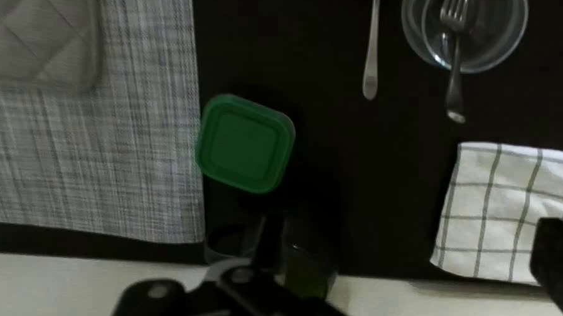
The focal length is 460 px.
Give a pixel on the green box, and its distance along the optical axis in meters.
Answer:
(245, 144), 0.458 meters

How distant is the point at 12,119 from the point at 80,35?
0.452ft

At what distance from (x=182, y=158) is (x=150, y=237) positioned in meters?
0.111

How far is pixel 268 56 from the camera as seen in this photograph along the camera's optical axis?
45.5 centimetres

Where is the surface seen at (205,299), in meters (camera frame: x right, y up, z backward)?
(-0.019, -0.035, -0.113)

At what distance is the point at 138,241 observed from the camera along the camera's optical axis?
567mm

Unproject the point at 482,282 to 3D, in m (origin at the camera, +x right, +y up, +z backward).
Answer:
(0.234, -0.145, -0.512)

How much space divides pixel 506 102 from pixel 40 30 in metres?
0.456

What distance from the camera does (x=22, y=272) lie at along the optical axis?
0.580 metres

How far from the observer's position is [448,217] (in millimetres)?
462

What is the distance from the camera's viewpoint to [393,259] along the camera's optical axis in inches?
20.53

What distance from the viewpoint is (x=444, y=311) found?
48.4 centimetres

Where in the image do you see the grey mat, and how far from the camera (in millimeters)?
[123, 150], 523 millimeters

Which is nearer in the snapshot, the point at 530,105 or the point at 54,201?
the point at 530,105

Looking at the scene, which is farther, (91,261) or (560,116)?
(91,261)

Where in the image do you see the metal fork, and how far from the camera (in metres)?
[455, 59], 0.395 metres

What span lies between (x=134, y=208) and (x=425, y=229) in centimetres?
33.2

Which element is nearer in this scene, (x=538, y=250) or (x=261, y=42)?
(x=538, y=250)

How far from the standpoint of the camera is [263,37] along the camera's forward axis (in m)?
0.449

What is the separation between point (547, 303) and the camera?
19.15 inches
